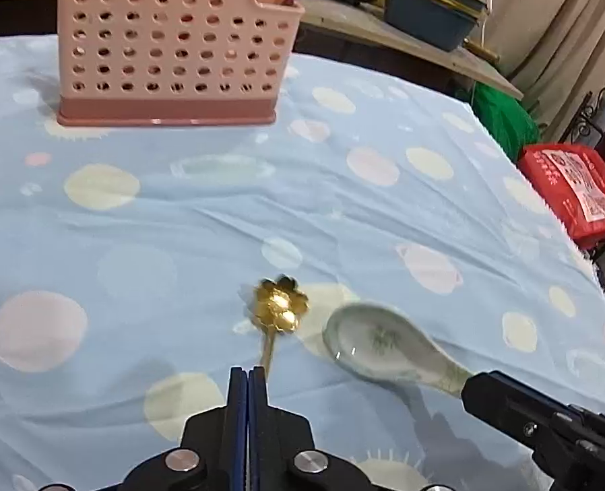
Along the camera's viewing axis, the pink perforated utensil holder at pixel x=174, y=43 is 10 in out.
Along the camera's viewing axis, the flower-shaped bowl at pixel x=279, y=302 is 8 in out.
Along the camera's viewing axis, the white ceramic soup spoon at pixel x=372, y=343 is 8 in out.
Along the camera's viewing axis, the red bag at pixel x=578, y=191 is 36 in out.
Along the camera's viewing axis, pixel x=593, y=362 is 11 in out.
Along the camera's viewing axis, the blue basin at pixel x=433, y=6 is 27 in out.
